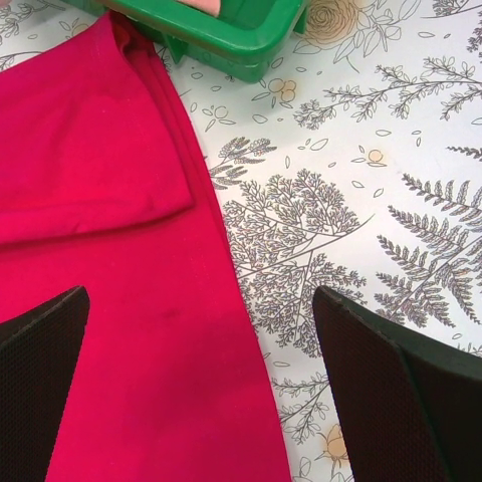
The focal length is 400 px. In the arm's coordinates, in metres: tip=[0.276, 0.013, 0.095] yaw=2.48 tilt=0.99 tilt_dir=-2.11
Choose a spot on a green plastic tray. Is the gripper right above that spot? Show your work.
Green plastic tray: at (239, 42)
Spot straight below the gripper: (225, 293)
Error right in the image ≈ 0.014 m
Error up in the image ≈ 0.114 m
Image right, in the arm's axes = (cos(yaw), sin(yaw)) = (cos(2.48), sin(2.48)) = (-0.789, 0.614)
Image up, in the arm's axes = (-sin(yaw), cos(yaw)) = (-0.614, -0.789)
Move = error right * image right + error up * image up = 0.014 * (-0.789, 0.614) + 0.114 * (-0.614, -0.789) = (-0.081, -0.081) m
New position = tip + move = (0.276, 0.013) + (-0.081, -0.081) = (0.195, -0.068) m
Length of the move = sqrt((-0.081)^2 + (-0.081)^2) = 0.115 m
Lined up (within 0.02 m)? 0.115 >= 0.02, so no
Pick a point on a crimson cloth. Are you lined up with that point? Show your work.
Crimson cloth: at (54, 176)
Spot straight below the gripper: (225, 293)
Error right in the image ≈ -0.108 m
Error up in the image ≈ 0.073 m
Image right, in the arm's axes = (cos(yaw), sin(yaw)) = (cos(2.48), sin(2.48)) = (-0.789, 0.614)
Image up, in the arm's axes = (-sin(yaw), cos(yaw)) = (-0.614, -0.789)
Move = error right * image right + error up * image up = -0.108 * (-0.789, 0.614) + 0.073 * (-0.614, -0.789) = (0.040, -0.124) m
New position = tip + move = (0.276, 0.013) + (0.040, -0.124) = (0.316, -0.111) m
Length of the move = sqrt(0.040^2 + (-0.124)^2) = 0.130 m
Lined up (within 0.02 m)? 0.130 >= 0.02, so no
